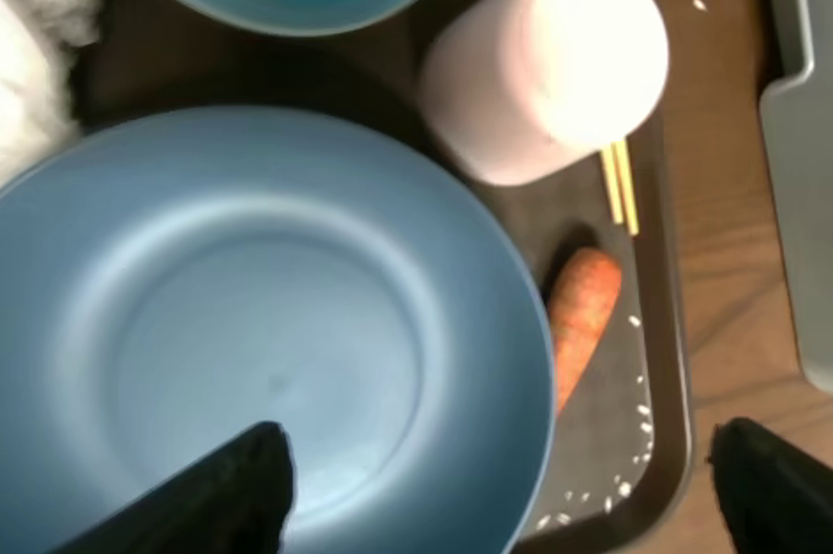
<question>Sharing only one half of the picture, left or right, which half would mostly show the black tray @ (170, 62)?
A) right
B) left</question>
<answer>B</answer>
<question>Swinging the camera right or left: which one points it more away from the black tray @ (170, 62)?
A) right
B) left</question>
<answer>A</answer>
